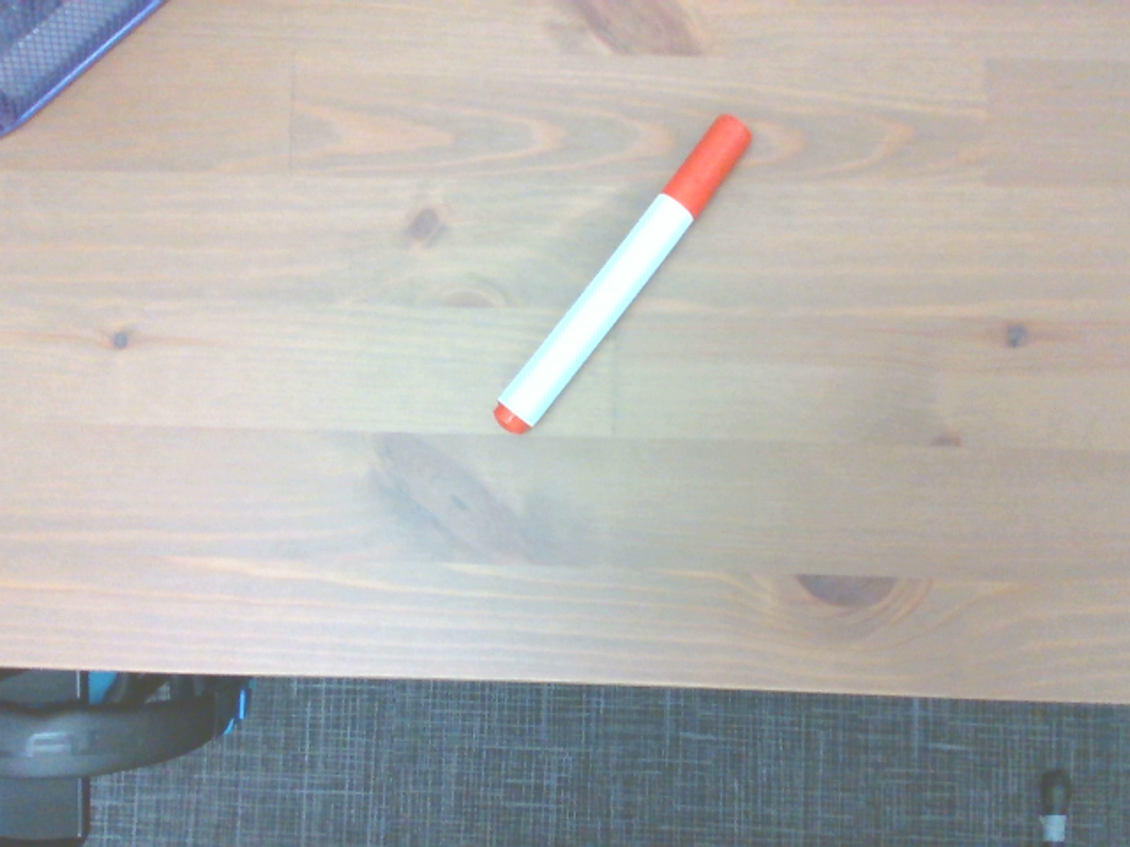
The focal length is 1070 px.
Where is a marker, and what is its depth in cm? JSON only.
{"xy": [696, 180], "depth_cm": 36.5}
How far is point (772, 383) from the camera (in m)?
0.375
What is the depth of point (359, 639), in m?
0.376
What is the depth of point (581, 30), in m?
0.383
